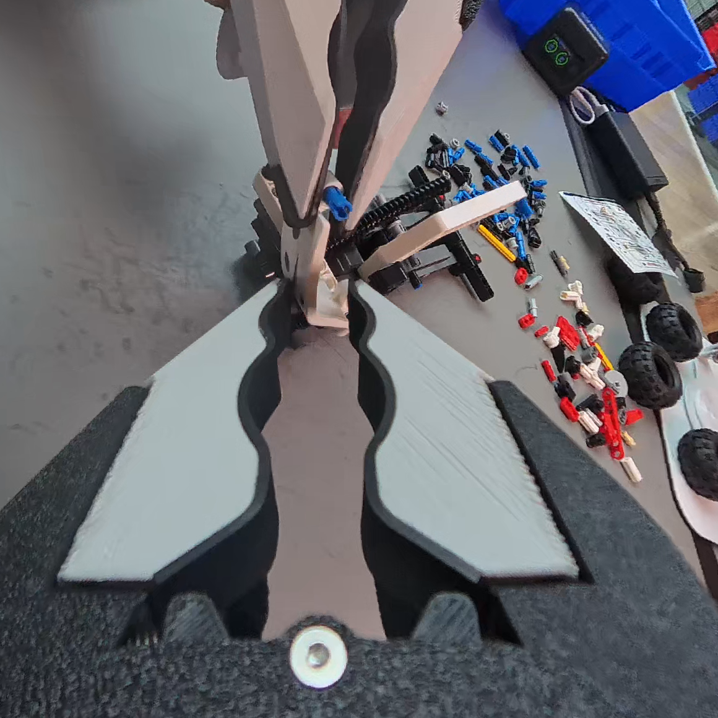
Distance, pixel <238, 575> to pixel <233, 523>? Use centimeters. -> 0.9 cm
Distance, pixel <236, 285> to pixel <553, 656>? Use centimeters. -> 20.6 cm
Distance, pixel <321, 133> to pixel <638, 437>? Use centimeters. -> 39.3 cm
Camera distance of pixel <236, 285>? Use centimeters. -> The depth is 23.4 cm.
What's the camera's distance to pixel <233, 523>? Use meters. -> Roughly 0.069 m.
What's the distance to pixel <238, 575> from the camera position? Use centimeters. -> Close to 7.2 cm.
